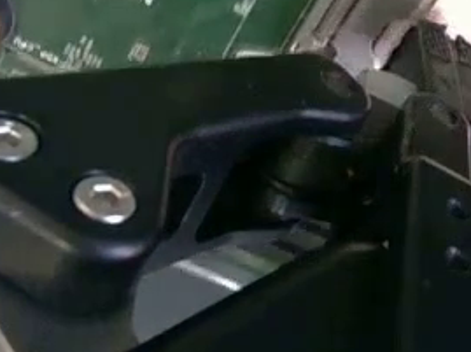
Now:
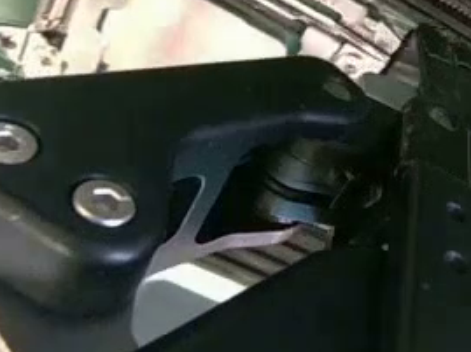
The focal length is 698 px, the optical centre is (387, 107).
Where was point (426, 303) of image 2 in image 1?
on the gripper
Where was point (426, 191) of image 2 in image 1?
on the gripper
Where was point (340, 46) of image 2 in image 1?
out of view
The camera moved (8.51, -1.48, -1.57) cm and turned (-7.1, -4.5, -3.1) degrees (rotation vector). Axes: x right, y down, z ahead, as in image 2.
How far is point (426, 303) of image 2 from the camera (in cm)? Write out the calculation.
Match in image 1: it moves with the camera, so can't triangulate
Depth ≈ 7.3 cm
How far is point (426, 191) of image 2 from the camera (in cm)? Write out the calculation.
Match in image 1: it moves with the camera, so can't triangulate
Depth ≈ 9.2 cm
